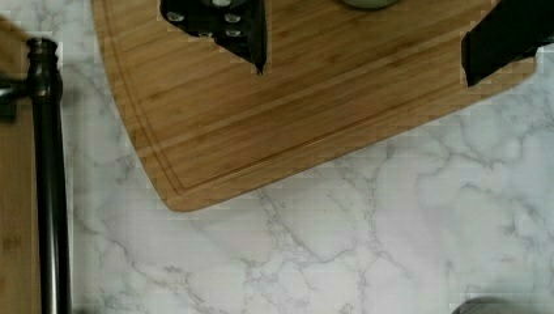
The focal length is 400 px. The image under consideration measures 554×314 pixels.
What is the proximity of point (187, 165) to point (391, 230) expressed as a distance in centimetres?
21.3

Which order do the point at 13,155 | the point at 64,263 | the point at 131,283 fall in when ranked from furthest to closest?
the point at 131,283, the point at 13,155, the point at 64,263

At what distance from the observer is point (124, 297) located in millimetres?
405

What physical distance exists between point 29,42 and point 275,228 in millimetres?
279

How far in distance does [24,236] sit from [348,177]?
31.0 cm

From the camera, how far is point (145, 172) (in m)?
0.404

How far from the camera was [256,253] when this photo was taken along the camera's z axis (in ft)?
1.326

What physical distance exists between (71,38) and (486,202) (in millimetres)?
478

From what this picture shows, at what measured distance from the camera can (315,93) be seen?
1.352 feet

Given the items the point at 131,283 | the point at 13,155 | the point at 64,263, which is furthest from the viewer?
the point at 131,283

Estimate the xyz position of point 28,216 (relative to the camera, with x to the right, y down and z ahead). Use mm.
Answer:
(-238, 59, 377)

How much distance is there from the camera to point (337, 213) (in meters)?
0.406

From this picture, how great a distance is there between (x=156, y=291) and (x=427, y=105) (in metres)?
0.331

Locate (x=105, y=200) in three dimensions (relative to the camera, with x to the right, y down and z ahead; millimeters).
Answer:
(-185, 50, 422)

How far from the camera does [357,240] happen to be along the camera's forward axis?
0.400 m

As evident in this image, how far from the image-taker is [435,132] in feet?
1.368

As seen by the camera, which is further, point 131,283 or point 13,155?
point 131,283

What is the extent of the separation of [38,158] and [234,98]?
0.183 meters

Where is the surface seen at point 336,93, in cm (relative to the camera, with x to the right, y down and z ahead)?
(5.5, -6.1, 41.1)

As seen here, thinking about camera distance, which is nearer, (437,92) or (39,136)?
(39,136)

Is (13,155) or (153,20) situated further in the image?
(153,20)

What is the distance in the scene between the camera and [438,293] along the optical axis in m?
0.389

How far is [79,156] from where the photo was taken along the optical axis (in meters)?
0.431
